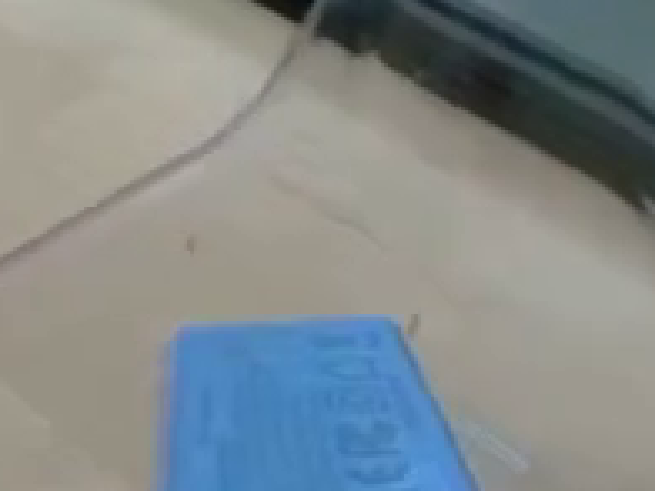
Question: Q: distance between the point at (x=362, y=462) and the point at (x=319, y=218) (mm)?
Answer: About 200 millimetres.

Question: Give me the depth of the point at (x=486, y=28). Report lengths in mm.
Answer: 331 millimetres, roughly.

Question: Estimate how far from the lens the point at (x=175, y=141) is. Report lengths in mm.
Answer: Its depth is about 302 millimetres.

Question: quick q: the point at (x=362, y=462) farther from cam than the point at (x=61, y=175)? Reply YES or NO.
Answer: NO

Question: What's the depth of the point at (x=319, y=218) in this frame (mm)?
Answer: The camera is 286 millimetres from the point at (x=319, y=218).

Question: Is the point at (x=145, y=262) less than 500 millimetres from the camera? Reply YES or NO.
Answer: YES

Question: How far off is the point at (x=8, y=228) from whoever took this picture (mm)?
Answer: Roughly 270 millimetres.

Question: Find the distance between the point at (x=145, y=262) and the point at (x=8, y=228). Report lengths in mm.
Answer: Estimated: 37 millimetres.

